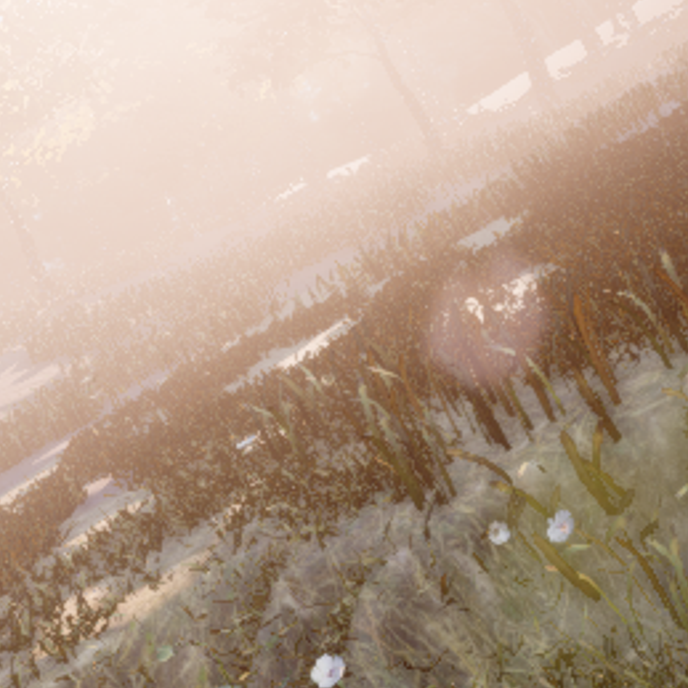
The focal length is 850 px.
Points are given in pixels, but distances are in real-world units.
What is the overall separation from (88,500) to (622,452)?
1274cm

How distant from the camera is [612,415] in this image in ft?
23.7

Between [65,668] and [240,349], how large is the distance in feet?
49.1

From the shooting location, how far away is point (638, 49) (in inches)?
2407

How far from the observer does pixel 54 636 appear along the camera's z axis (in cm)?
932

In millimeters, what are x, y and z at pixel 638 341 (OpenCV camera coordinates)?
(2880, -75, 8245)

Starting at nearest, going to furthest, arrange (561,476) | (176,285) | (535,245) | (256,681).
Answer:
1. (561,476)
2. (256,681)
3. (535,245)
4. (176,285)

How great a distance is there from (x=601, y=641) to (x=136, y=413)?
1930cm

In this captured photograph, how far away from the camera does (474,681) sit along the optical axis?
6247mm

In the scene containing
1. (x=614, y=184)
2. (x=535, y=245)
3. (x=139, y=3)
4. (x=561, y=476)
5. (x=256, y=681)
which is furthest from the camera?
(x=139, y=3)

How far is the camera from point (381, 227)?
36.7 metres

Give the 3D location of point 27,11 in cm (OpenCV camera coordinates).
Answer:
(-1863, -1975, 4851)

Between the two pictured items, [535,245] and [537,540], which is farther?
[535,245]

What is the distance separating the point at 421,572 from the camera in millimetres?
6942

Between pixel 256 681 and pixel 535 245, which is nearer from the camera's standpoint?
pixel 256 681

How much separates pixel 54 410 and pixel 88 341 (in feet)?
33.2

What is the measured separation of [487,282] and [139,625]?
7.85 metres

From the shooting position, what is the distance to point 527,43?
52.1 metres

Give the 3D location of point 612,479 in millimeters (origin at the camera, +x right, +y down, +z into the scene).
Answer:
(2007, 945, 6507)

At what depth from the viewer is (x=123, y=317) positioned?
4415 centimetres

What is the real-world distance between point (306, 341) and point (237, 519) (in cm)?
1080

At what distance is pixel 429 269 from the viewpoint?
1944 centimetres

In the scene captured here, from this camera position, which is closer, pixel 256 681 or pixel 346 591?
pixel 346 591
